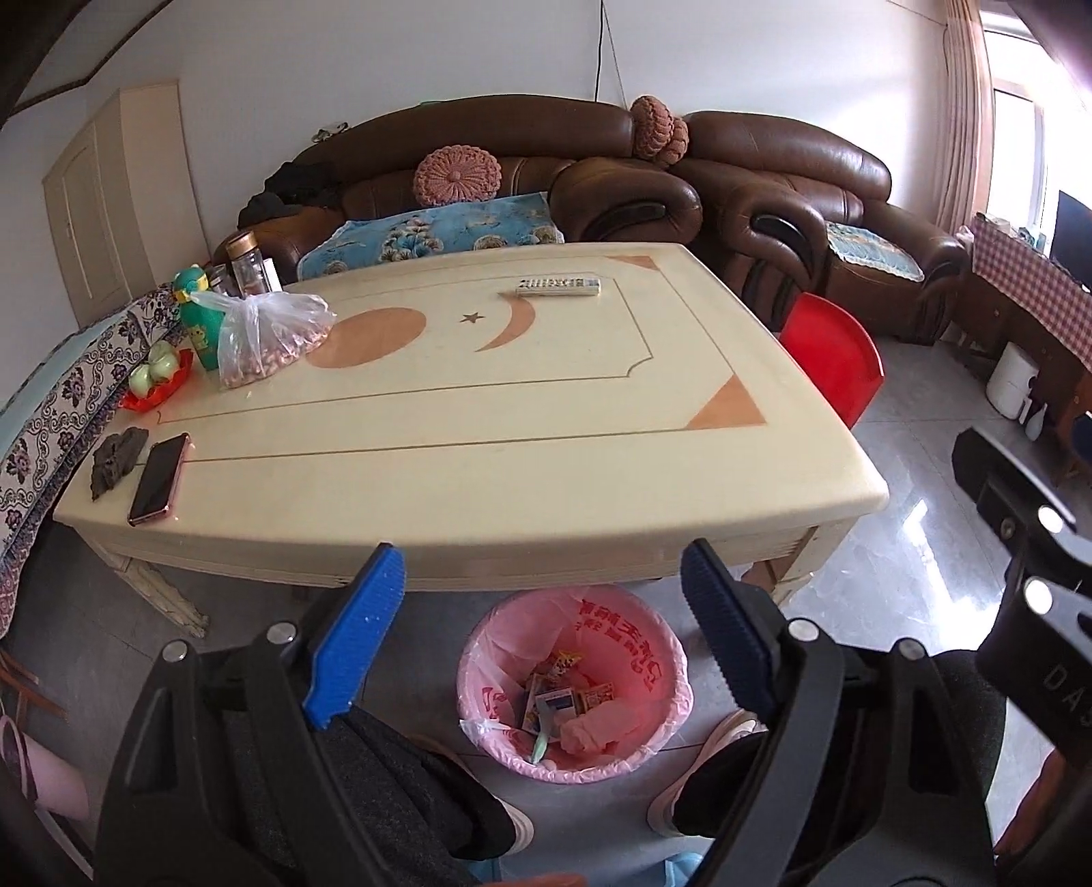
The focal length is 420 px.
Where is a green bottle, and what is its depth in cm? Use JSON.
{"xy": [198, 318], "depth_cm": 53.1}
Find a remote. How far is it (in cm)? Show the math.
Location: (558, 285)
Endpoints: (517, 286), (600, 286)
Size in pixels = 600 - 517 = 83 px
Physical size: about 13.9 cm
Depth = focal length * physical size / size in pixels = 420 * 13.9 / 83 = 70.3 cm
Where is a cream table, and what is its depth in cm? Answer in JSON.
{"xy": [519, 478], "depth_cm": 38.3}
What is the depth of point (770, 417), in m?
0.428
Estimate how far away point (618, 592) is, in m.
0.493
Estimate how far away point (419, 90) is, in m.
1.459
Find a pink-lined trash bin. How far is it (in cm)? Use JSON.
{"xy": [473, 673], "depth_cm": 43.7}
